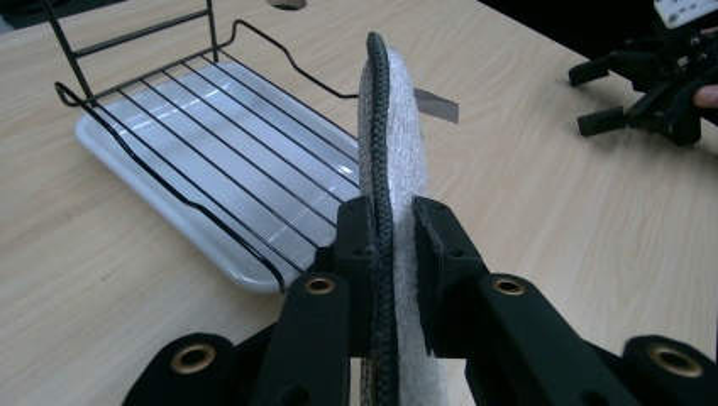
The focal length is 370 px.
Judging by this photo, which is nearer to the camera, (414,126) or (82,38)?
(414,126)

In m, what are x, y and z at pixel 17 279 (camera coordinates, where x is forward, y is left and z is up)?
(0.201, 0.187, -0.043)

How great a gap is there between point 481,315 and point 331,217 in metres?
0.195

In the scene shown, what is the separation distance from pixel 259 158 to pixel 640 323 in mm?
309

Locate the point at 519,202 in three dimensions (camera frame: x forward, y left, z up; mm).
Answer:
(318, -141, 0)

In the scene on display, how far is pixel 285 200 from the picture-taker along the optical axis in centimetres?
25.9

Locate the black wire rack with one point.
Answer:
[210, 134]

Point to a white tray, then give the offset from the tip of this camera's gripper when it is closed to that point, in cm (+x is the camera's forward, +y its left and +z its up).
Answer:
[109, 148], offset (11.8, 16.8, 4.1)

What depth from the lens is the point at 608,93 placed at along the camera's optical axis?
46.5cm

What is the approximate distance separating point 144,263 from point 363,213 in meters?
0.182

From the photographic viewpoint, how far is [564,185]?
1.128 ft

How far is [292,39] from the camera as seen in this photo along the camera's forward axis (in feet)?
1.293

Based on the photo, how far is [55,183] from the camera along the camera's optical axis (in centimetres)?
23.9

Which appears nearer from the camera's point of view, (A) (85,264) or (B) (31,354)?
(B) (31,354)

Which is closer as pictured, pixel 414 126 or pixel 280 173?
pixel 414 126

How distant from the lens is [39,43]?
316 mm

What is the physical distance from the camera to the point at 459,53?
44.9 cm

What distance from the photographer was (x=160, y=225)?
23.6cm

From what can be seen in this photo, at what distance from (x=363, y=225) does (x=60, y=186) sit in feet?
0.810
